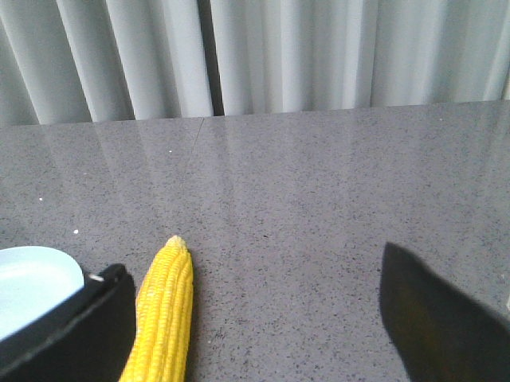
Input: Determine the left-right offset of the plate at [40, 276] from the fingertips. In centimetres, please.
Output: 22.6 cm left
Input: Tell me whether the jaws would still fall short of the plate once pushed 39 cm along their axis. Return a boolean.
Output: false
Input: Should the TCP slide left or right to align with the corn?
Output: left
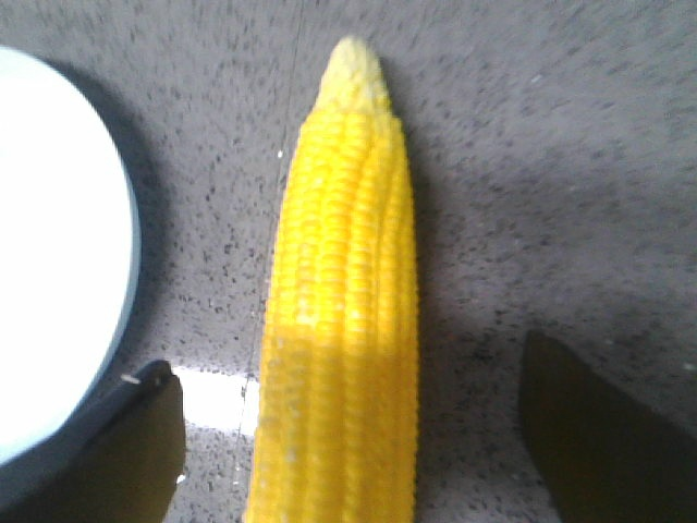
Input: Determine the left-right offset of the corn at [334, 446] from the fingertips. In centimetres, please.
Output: 0.6 cm left
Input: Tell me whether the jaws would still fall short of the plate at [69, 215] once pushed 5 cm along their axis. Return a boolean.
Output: true
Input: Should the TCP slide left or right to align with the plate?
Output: left
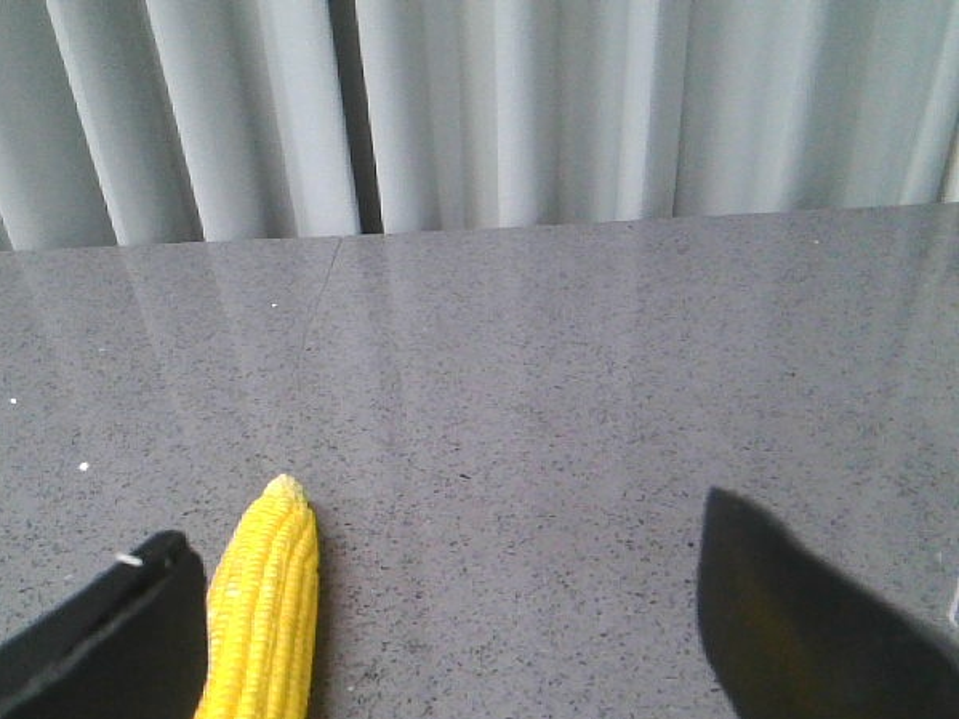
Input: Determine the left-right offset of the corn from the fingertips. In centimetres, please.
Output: 7.8 cm left
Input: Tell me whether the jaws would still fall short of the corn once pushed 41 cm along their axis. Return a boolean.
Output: false
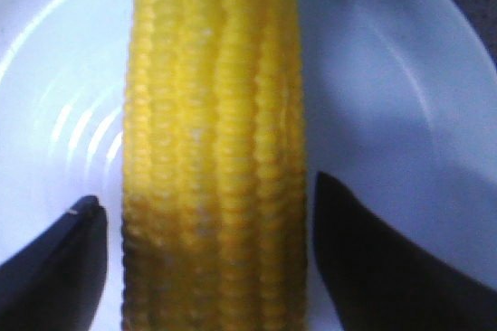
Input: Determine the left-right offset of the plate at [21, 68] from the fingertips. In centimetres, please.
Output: 6.5 cm left
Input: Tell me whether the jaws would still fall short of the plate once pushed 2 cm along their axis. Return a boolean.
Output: true
